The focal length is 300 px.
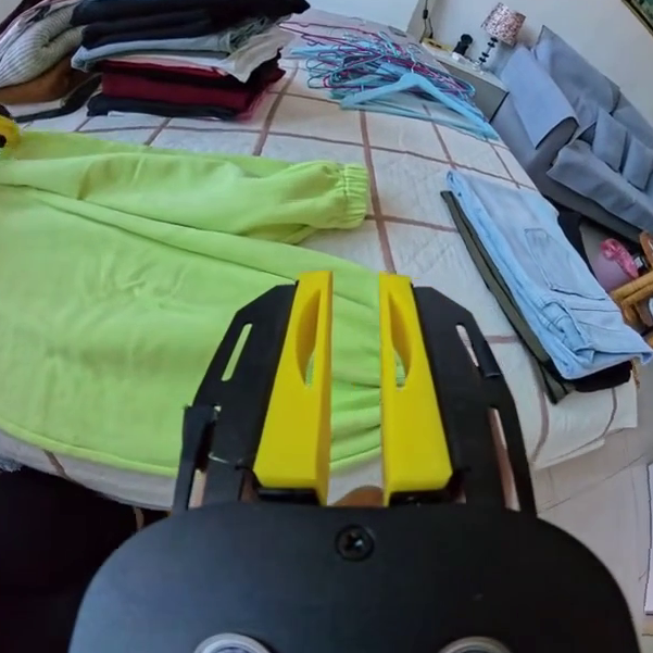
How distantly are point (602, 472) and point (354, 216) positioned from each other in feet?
4.495

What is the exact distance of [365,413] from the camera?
0.234 m

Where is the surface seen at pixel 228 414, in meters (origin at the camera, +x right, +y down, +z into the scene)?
(-0.025, 0.022, 0.075)

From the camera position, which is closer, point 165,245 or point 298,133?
point 165,245

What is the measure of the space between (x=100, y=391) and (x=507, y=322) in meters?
0.410

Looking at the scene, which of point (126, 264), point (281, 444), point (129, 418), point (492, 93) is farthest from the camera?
point (492, 93)

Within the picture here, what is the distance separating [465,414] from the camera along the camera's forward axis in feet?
0.226

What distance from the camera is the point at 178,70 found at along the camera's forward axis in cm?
31.2

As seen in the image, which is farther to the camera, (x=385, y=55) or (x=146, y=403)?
(x=385, y=55)

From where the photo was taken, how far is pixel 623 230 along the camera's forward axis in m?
1.421

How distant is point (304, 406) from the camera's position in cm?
7.5

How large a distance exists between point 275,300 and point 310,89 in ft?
2.035

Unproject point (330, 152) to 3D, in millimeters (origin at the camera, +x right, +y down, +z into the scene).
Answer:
(1, -253, 402)

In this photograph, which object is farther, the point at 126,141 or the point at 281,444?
the point at 126,141

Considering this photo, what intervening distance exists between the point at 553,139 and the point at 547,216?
1.160 m

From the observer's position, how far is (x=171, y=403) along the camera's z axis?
218 mm

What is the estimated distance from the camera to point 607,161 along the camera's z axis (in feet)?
4.275

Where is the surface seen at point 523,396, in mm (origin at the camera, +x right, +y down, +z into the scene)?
(204, 76, 272)

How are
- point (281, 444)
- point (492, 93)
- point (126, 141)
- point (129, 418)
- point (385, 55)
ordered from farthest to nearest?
point (492, 93) > point (385, 55) > point (126, 141) > point (129, 418) > point (281, 444)

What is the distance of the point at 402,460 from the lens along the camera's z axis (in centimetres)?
6.3

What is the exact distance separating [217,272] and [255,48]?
0.335 metres

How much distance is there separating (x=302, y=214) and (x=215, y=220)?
0.276 ft

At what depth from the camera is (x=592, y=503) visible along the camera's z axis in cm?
74.4
